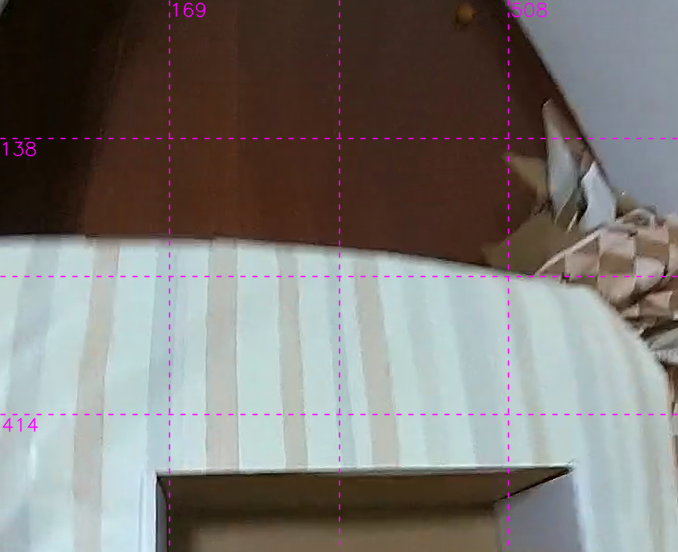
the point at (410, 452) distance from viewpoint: 11.0 inches.
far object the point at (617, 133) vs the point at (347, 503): The point at (617, 133).
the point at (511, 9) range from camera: 58.7 inches.
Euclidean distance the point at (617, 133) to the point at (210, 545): 45.7 inches.
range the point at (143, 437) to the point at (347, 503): 4.0 inches.
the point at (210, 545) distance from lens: 8.9 inches.
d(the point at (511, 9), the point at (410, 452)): 62.0 inches.
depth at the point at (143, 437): 9.8 inches.
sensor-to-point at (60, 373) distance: 10.0 inches.
